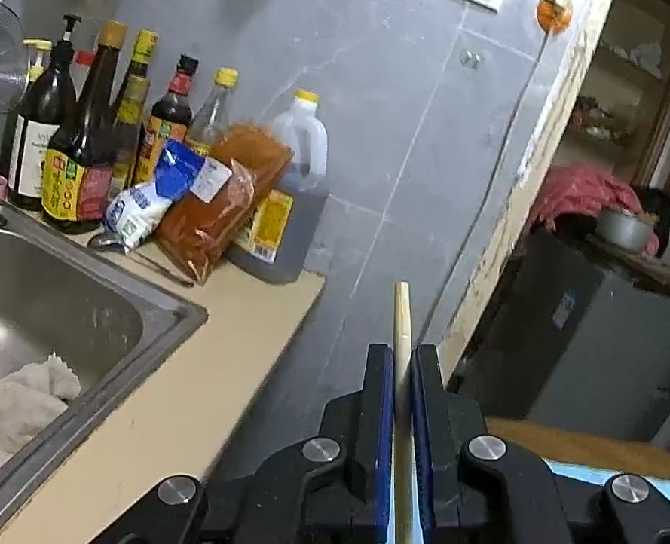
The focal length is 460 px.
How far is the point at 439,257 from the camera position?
2.207 ft

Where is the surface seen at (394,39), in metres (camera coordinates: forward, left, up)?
(0.587, -0.076, 0.323)

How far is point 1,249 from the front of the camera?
18.61 inches

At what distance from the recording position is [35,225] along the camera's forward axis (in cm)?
50.9

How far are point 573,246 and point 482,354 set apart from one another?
546 millimetres

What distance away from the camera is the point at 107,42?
46.2 cm

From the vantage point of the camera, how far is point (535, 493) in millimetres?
63

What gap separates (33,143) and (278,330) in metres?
0.40

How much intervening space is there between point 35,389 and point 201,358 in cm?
21.2

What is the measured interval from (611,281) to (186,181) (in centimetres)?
95.0

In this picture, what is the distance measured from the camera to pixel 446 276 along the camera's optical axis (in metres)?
0.68

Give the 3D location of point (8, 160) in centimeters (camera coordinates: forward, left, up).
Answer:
(53.9, 48.1, 14.8)

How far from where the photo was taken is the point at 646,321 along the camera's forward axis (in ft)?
3.26

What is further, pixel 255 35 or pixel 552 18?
pixel 255 35

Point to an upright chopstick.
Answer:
[404, 470]

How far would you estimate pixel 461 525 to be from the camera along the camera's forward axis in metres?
0.06

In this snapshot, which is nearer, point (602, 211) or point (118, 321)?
point (118, 321)
